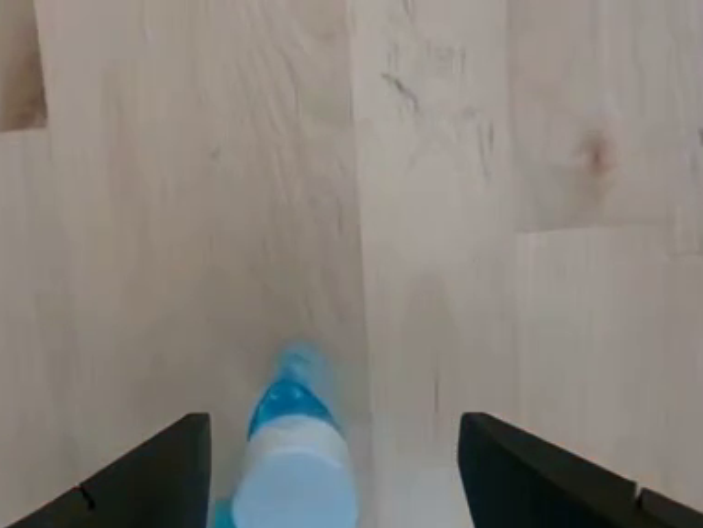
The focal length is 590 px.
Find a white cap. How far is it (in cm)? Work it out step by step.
Position in the image: (297, 499)
Endpoints: (238, 491), (356, 491)
Size in the image = 356 - 238 = 118 px
Actual size: about 2.3 cm
Distance from the camera = focal length * actual size / size in the image = 590 * 2.3 / 118 = 11.5 cm
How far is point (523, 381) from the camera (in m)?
0.19
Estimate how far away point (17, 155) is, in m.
0.19
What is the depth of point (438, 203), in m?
0.18
